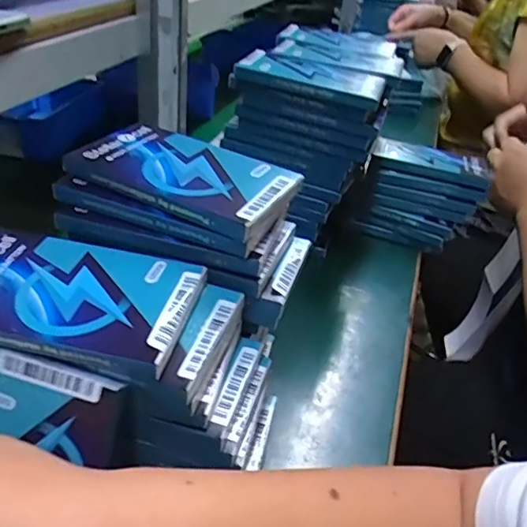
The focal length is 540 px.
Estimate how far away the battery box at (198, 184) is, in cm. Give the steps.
Edges: (83, 146), (280, 211)
Physical size ≈ 13.3 cm
Apparent size = √((280 − 83)² + (211 − 146)²) = 207 px
Depth = focal length × physical size ÷ apparent size = 540 × 13.3 ÷ 207 = 34.7 cm
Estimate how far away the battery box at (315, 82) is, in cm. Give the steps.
Edges: (234, 65), (383, 94)
Physical size ≈ 14.2 cm
Apparent size = √((383 − 234)² + (94 − 65)²) = 152 px
Depth = focal length × physical size ÷ apparent size = 540 × 14.2 ÷ 152 = 50.4 cm
